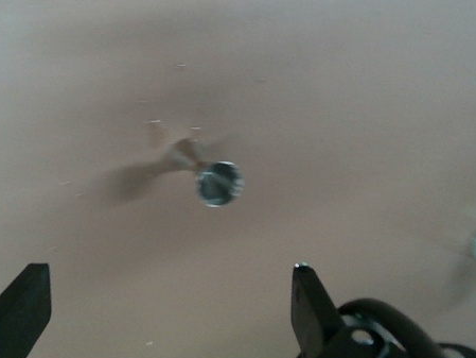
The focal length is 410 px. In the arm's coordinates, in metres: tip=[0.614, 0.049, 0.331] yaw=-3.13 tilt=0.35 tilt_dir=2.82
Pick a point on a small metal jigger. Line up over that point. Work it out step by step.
Small metal jigger: at (216, 181)
Going straight down, the gripper lands at: (92, 132)
Offset right in the picture ≈ 0.113 m
Offset up in the picture ≈ -0.041 m
Picture right, in the arm's axes = (cos(yaw), sin(yaw)) = (cos(-3.13), sin(-3.13)) = (-1.000, -0.012)
Picture up, in the arm's axes = (-sin(yaw), cos(yaw)) = (0.012, -1.000)
Move = offset right * picture right + offset up * picture up = 0.113 * (-1.000, -0.012) + (-0.041) * (0.012, -1.000) = (-0.113, 0.040) m
Target = tip + move = (0.614, 0.049) + (-0.113, 0.040) = (0.501, 0.089) m
Length of the move = sqrt((-0.113)^2 + 0.040^2) = 0.120 m
Already lined up (within 0.02 m)? 0.120 >= 0.02, so no
